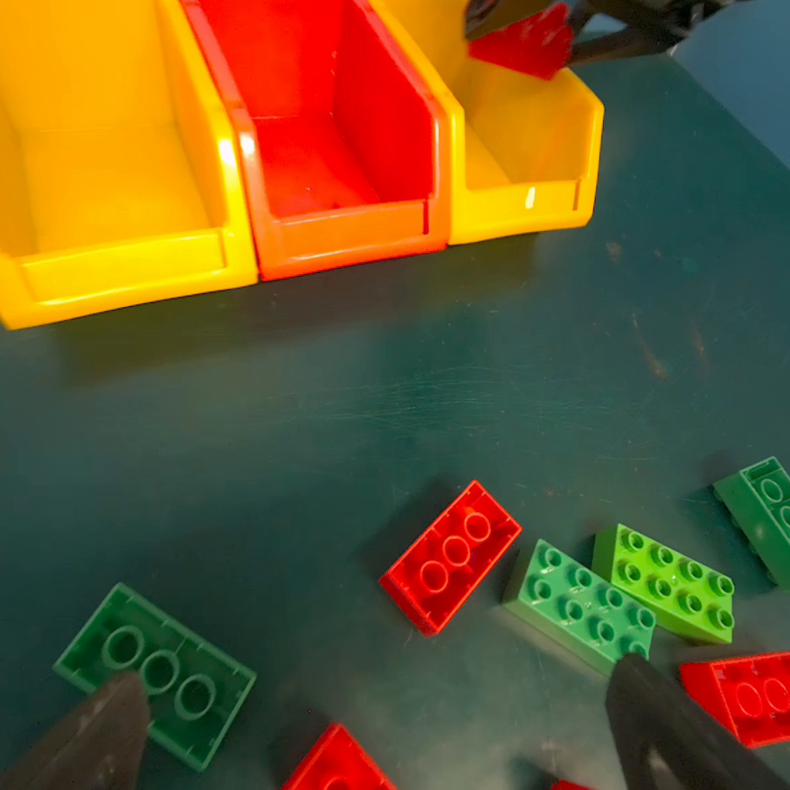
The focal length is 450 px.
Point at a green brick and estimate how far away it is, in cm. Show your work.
Position in the image: (178, 653)
Edge pixels: (83, 626), (231, 726)
Size in pixels = sqrt((231 - 83)^2 + (726 - 626)^2) = 179 px
Real size: about 6.5 cm
Distance from the camera = focal length * real size / size in pixels = 450 * 6.5 / 179 = 16.3 cm
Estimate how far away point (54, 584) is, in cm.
19.1
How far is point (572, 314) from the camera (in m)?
0.32
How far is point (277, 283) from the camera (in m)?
0.28
